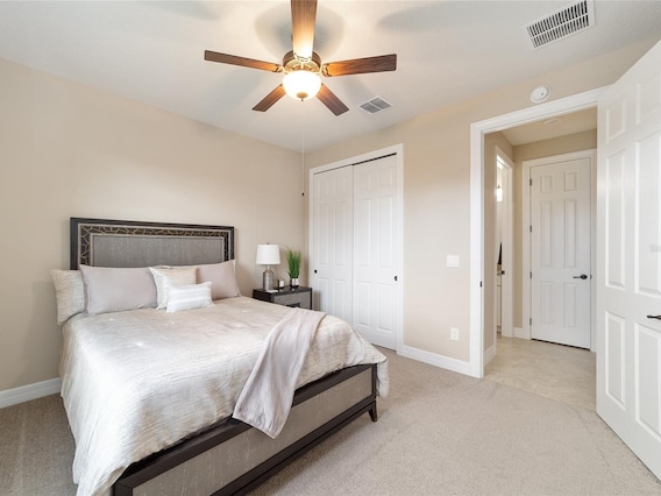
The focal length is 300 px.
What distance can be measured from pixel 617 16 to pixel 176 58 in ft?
9.99

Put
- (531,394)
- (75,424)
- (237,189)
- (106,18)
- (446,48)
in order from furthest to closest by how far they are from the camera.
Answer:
(237,189)
(531,394)
(446,48)
(106,18)
(75,424)

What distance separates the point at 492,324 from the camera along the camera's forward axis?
358cm

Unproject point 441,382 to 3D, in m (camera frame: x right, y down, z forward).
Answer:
(1.04, 1.27, 2.86)

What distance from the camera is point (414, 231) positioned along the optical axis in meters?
3.45

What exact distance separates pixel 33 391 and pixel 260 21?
3.38m

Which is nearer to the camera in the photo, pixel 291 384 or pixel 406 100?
pixel 291 384

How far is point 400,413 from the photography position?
231 centimetres

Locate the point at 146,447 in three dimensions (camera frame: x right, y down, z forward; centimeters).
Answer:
(-71, 77, 112)

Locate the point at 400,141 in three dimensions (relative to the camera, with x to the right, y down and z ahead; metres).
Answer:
(0.83, -1.27, 3.58)

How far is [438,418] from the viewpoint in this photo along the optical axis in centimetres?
225

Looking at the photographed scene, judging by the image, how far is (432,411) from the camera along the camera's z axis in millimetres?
2341

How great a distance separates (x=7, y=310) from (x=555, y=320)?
5.92 meters

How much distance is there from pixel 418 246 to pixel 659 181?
6.28 feet

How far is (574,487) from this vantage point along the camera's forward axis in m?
1.64

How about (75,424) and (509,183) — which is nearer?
(75,424)

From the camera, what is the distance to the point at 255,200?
406 centimetres

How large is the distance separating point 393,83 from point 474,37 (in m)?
0.72

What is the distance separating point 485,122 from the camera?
2.92 m

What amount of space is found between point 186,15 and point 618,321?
11.4ft

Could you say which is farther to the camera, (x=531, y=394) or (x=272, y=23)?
(x=531, y=394)

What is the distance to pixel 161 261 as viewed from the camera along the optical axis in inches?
121

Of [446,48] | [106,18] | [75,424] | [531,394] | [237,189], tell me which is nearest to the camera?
[75,424]
